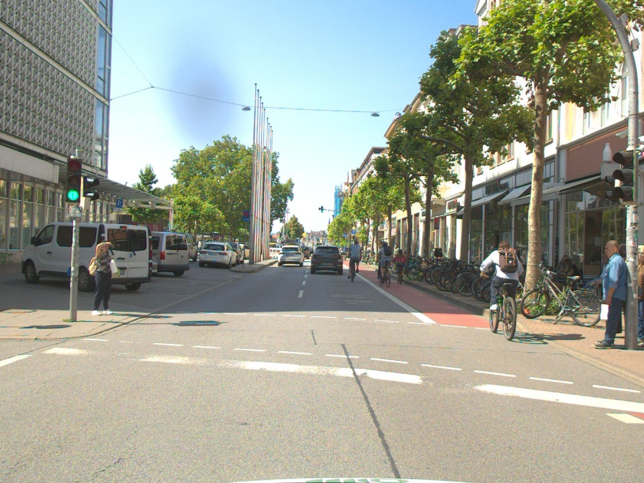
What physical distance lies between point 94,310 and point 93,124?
25805mm

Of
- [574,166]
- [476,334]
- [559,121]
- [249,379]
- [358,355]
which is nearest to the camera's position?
[249,379]

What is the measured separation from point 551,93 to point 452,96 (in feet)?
8.93

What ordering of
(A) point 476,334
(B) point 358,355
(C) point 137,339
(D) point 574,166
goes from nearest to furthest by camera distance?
1. (B) point 358,355
2. (C) point 137,339
3. (A) point 476,334
4. (D) point 574,166

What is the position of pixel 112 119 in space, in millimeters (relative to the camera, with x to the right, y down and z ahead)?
(-12753, -7075, 39496)

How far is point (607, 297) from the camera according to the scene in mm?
11106

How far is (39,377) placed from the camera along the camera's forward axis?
7491mm

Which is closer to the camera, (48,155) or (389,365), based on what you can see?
(389,365)

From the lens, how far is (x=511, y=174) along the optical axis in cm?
3331

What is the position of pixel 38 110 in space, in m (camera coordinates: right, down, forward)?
(-12.93, -5.72, 29.62)

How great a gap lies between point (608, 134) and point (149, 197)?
31.2 m

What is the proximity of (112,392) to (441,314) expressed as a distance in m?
10.1

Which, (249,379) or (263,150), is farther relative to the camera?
(263,150)

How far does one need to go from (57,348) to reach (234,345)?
2576 mm

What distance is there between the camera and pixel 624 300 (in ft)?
35.7

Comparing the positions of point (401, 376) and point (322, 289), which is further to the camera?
point (322, 289)

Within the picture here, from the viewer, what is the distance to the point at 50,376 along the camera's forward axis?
24.7 ft

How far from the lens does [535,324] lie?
13362 mm

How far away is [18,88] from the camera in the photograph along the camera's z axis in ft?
90.2

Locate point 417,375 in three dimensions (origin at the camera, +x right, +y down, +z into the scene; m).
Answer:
(1.13, 1.51, 7.72)

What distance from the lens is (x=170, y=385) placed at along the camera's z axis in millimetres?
7054

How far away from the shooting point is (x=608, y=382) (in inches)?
314

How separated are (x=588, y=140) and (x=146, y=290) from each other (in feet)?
55.6
